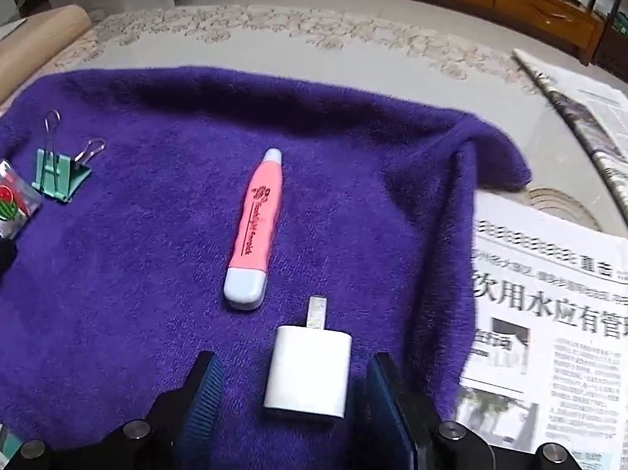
Operator: Find the depth of the towel. [cm]
Robot: 21.3 cm
Operator: Find the depth of the white plug charger. [cm]
Robot: 11.0 cm
Operator: Find the depth of the pink pen-shaped stick. [cm]
Robot: 15.7 cm
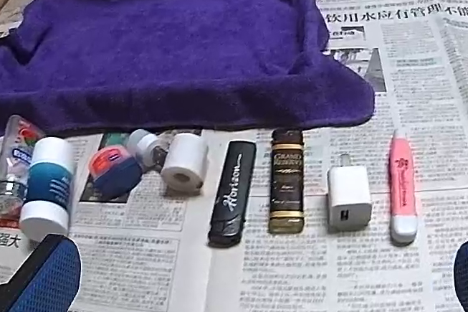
Operator: Find the depth of the dark box. [cm]
Robot: 28.4 cm
Operator: Find the depth of the pink highlighter. [cm]
Robot: 27.0 cm
Operator: Find the depth of the white charger. [cm]
Robot: 25.7 cm
